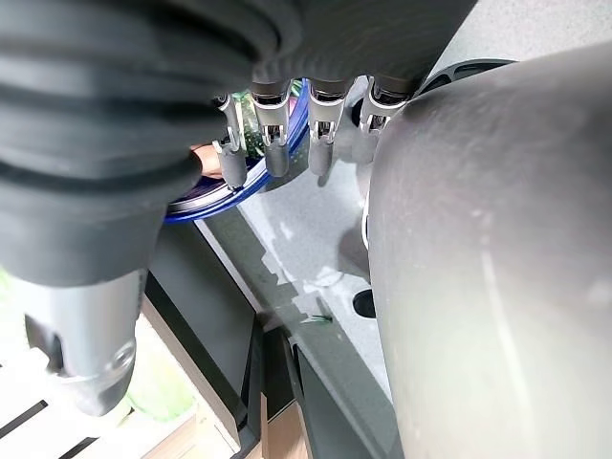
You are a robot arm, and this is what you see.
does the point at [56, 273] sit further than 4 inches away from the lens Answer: no
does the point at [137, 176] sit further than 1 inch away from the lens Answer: yes
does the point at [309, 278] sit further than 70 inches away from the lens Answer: no
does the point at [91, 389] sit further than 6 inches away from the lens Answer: no
